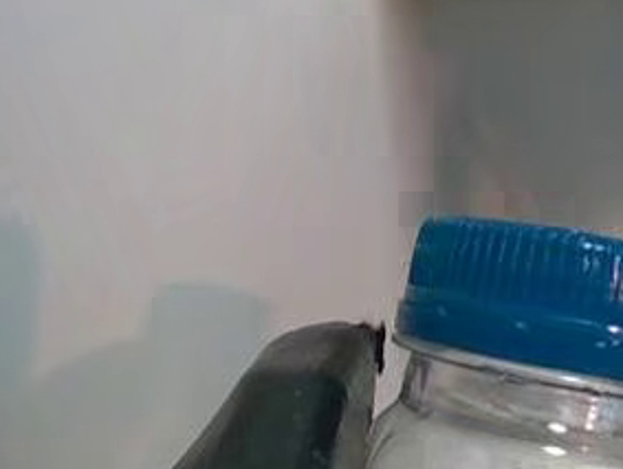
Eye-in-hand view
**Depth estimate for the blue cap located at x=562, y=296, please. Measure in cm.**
~7.9 cm

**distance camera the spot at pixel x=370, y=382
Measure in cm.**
~9.6 cm

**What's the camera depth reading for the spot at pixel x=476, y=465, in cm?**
~8.4 cm

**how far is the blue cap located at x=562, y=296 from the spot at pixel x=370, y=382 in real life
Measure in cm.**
~2.6 cm

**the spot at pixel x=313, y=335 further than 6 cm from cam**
yes

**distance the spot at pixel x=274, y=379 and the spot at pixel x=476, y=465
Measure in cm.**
~2.1 cm

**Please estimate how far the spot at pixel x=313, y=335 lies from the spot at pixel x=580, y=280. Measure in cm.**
~3.0 cm

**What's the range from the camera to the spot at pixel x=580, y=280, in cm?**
~7.9 cm

